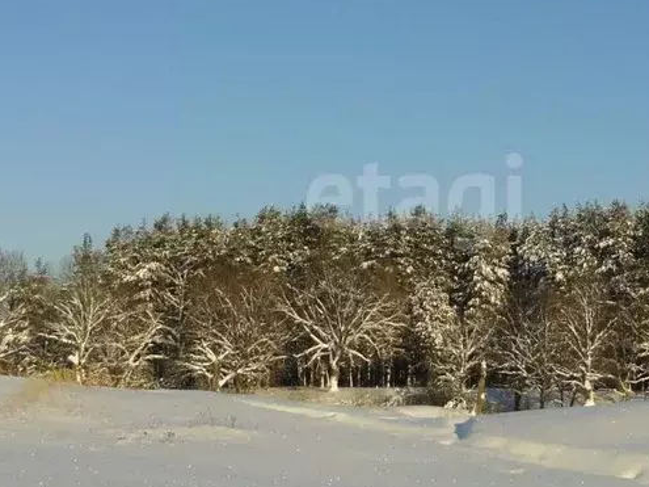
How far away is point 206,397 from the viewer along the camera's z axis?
71.0 feet

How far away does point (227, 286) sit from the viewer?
57.2 meters

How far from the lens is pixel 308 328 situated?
181 feet

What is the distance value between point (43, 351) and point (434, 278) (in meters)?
23.4

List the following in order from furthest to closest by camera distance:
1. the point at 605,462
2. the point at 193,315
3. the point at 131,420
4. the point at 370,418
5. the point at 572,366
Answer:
the point at 193,315
the point at 572,366
the point at 370,418
the point at 131,420
the point at 605,462

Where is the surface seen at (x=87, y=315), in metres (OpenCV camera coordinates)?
(-11.91, 3.61, 52.66)

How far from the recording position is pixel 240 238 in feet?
211

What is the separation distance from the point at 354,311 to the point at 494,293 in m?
7.78

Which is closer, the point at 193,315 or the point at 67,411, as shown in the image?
the point at 67,411

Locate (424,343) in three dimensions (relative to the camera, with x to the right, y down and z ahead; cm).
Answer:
(546, 544, 5538)

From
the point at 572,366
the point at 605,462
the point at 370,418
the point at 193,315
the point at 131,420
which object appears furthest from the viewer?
the point at 193,315

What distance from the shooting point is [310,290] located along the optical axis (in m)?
54.5

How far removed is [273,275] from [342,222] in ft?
20.4

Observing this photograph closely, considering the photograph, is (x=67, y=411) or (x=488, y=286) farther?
(x=488, y=286)

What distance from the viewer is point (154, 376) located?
60590 mm

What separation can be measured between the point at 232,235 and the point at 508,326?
65.4 feet

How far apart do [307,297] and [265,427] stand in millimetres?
38192

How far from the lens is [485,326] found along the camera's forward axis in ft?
171

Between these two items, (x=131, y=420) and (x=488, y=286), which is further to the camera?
(x=488, y=286)

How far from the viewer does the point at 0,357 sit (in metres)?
47.5

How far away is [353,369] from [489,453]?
4594 cm

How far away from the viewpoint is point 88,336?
52765 millimetres

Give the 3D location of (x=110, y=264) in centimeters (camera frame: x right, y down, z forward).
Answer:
(-1312, 126, 6417)
